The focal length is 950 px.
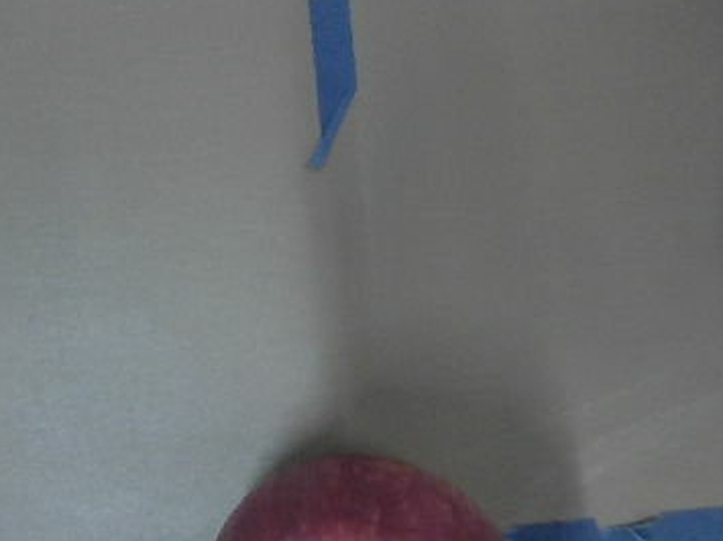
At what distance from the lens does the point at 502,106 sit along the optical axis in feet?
0.760

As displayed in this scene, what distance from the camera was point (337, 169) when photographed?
23.3 cm

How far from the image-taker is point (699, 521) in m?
0.239

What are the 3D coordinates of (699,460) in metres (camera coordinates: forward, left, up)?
(0.238, -0.084, -0.047)

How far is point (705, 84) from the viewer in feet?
0.759

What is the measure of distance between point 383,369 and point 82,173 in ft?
0.292

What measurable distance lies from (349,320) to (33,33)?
0.105 metres

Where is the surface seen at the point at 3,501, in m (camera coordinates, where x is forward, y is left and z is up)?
(0.239, 0.091, -0.059)

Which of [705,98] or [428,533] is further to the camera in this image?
[705,98]

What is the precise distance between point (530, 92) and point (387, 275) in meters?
0.057

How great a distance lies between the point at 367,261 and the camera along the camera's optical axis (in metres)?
0.234

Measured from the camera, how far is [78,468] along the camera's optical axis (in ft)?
0.781

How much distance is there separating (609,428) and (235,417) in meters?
0.093

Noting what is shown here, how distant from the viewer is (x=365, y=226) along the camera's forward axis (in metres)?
0.234

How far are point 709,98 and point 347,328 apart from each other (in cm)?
10.4

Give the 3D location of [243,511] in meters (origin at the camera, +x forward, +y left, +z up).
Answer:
(0.204, 0.026, -0.052)

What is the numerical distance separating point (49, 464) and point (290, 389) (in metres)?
0.064

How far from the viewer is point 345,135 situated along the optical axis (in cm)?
23.2

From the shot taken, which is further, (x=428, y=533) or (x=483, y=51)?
(x=483, y=51)

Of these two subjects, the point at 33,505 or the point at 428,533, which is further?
the point at 33,505

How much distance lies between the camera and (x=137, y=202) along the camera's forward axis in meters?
0.233
